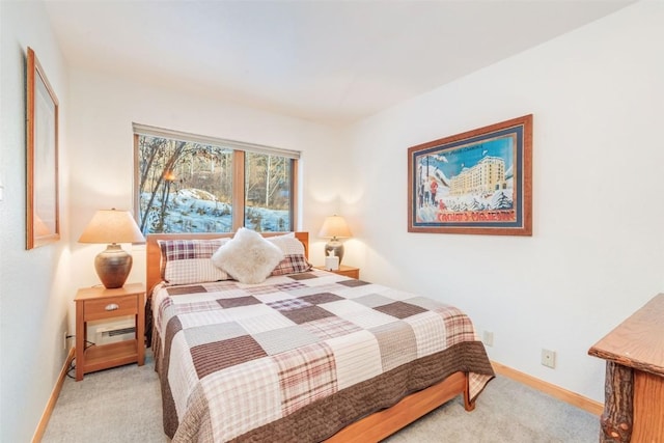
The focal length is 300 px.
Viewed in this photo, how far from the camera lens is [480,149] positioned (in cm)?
246

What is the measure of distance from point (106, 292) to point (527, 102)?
3457 millimetres

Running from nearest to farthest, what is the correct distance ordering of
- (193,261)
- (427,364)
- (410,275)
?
(427,364), (193,261), (410,275)

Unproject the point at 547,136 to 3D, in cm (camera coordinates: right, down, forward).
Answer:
(149, -59, 209)

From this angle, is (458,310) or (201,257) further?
(201,257)

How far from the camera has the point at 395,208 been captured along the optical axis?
128 inches

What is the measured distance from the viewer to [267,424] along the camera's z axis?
1.09 metres

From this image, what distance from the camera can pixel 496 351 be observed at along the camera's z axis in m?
2.38

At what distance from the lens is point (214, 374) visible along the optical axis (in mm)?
1098

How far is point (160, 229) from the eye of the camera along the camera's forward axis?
119 inches

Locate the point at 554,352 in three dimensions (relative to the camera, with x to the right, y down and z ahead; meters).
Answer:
(1.51, 0.89, 2.06)

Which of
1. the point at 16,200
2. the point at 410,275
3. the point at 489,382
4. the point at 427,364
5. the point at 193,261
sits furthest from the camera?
the point at 410,275

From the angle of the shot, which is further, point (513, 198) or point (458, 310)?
point (513, 198)

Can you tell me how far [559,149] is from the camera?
6.69 ft

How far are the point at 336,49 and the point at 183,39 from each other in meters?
1.07

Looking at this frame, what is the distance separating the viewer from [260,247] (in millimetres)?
2725

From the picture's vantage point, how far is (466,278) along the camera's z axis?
2586 millimetres

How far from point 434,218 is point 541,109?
45.5 inches

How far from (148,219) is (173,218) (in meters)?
0.22

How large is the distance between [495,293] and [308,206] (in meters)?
2.24

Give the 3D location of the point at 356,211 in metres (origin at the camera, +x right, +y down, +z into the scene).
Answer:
(0.31, -0.13, 3.80)

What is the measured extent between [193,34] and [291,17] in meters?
0.70

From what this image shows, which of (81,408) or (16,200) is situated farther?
(81,408)
